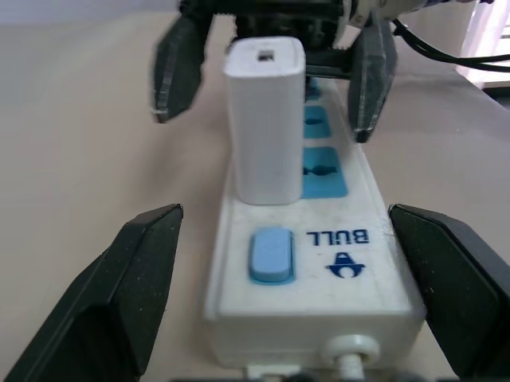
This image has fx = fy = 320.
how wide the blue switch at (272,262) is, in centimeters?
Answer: 1.3 cm
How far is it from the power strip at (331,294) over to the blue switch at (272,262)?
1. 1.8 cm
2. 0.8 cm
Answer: 1
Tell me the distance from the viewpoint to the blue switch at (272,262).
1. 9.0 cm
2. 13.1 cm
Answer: 1
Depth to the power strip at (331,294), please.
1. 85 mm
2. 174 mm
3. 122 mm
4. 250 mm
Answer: 1
